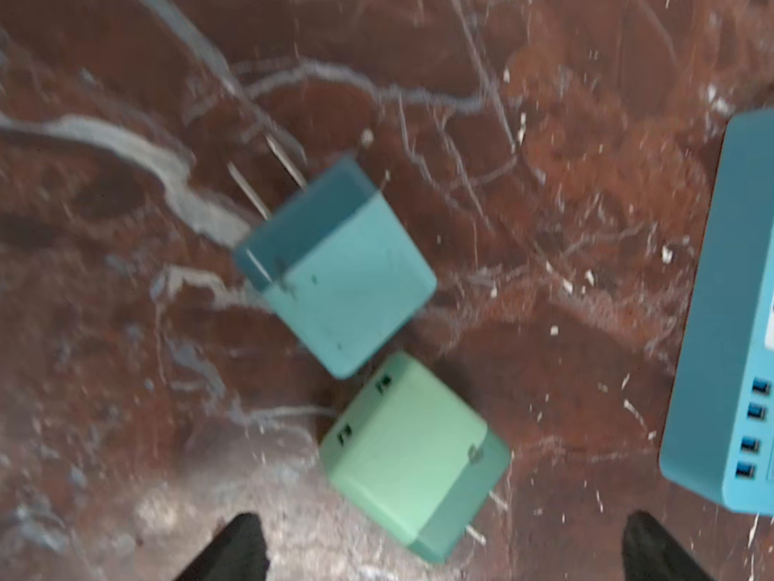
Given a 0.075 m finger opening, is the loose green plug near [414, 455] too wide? No
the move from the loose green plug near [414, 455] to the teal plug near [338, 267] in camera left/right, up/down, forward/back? Left: 0.020 m / up: 0.051 m / back: 0.011 m
